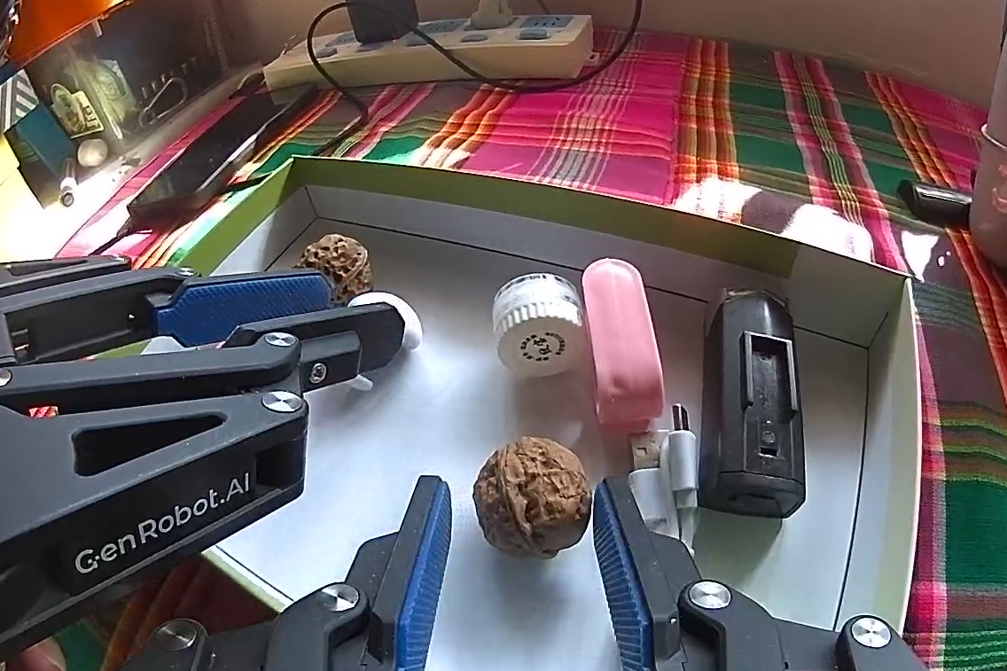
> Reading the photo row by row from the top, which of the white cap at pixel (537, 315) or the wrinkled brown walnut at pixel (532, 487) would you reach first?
the white cap
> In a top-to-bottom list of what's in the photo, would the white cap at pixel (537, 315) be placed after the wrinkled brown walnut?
no
